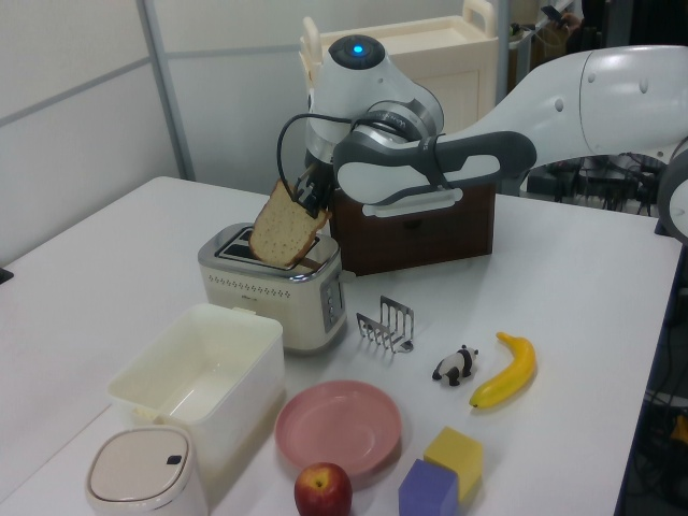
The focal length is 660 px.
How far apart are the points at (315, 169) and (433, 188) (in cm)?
25.8
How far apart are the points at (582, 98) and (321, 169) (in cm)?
41.7
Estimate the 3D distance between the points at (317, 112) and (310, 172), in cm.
12.8
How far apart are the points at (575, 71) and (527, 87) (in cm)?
5.2
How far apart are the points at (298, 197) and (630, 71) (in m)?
0.53
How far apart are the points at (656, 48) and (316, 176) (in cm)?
50.1
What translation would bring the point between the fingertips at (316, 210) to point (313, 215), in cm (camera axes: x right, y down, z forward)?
-0.5, 1.1, -2.1
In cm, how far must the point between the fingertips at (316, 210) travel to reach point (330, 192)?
5.5
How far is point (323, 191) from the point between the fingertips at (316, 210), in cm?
9.0
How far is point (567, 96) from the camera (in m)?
0.67
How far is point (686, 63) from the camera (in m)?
0.62
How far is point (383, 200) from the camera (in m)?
0.82
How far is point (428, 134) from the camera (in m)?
0.84
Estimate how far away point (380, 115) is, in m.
0.82
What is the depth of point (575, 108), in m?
0.67
